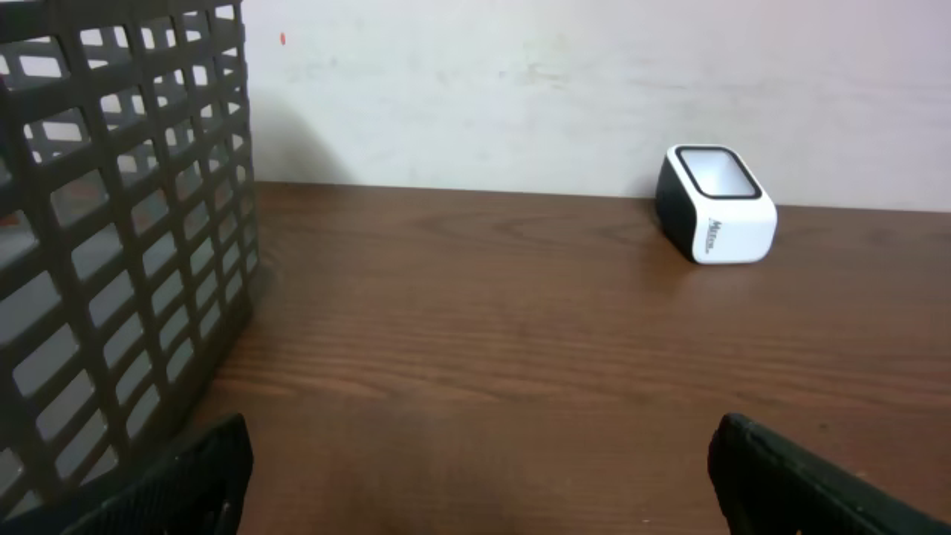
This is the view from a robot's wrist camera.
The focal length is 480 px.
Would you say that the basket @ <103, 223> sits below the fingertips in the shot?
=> no
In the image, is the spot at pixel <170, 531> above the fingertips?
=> no
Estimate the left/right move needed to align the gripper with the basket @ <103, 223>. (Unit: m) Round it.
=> left 0.15
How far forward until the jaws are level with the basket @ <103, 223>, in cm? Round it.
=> 11
